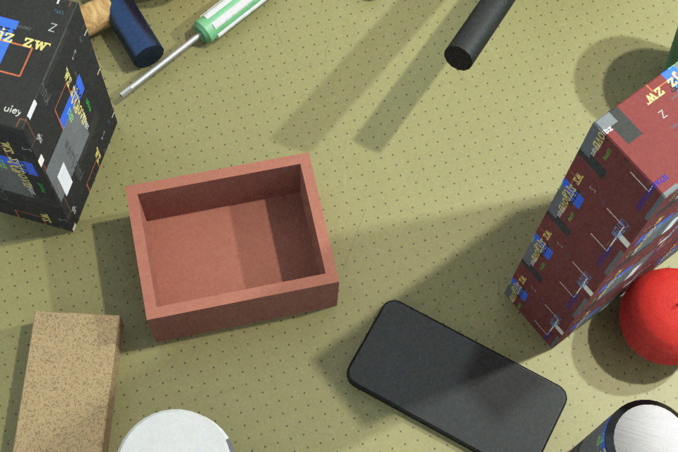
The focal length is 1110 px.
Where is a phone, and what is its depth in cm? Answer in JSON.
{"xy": [455, 383], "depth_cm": 79.7}
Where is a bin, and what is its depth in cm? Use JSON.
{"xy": [232, 246], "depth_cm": 83.7}
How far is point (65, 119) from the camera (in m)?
0.756
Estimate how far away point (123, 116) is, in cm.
87.9
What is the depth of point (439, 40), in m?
0.915
